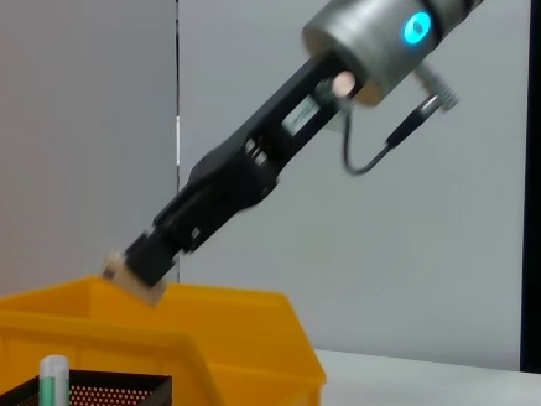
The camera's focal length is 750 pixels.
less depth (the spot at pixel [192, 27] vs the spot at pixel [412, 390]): the spot at pixel [412, 390]
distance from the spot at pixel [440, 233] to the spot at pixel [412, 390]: 186 millimeters
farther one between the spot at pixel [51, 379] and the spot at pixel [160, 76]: the spot at pixel [160, 76]
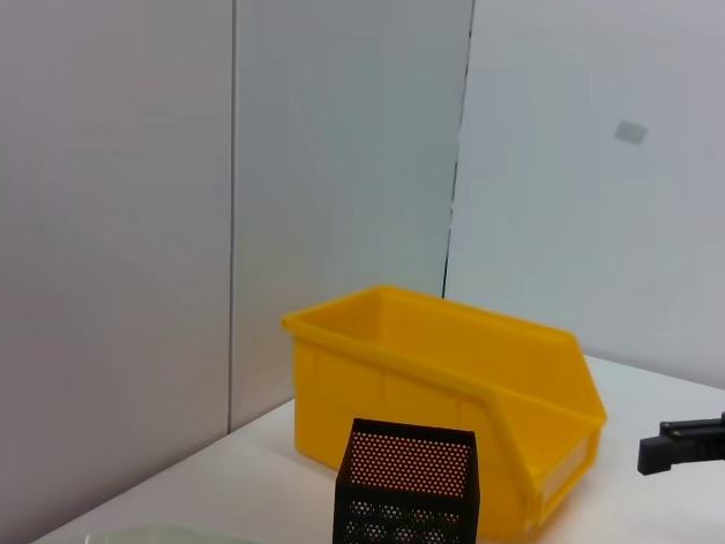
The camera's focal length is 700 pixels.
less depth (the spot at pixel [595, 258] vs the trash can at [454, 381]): the trash can at [454, 381]
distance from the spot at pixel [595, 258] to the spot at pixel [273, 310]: 412 millimeters
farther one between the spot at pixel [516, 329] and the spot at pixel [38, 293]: the spot at pixel [516, 329]
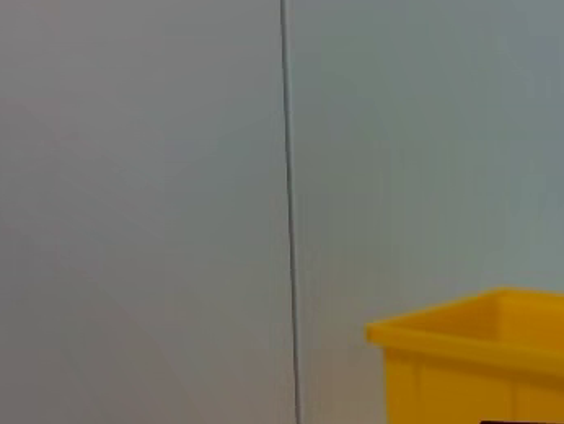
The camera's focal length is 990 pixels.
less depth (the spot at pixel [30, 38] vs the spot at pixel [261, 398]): the spot at pixel [30, 38]
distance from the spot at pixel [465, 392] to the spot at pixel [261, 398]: 127 millimeters
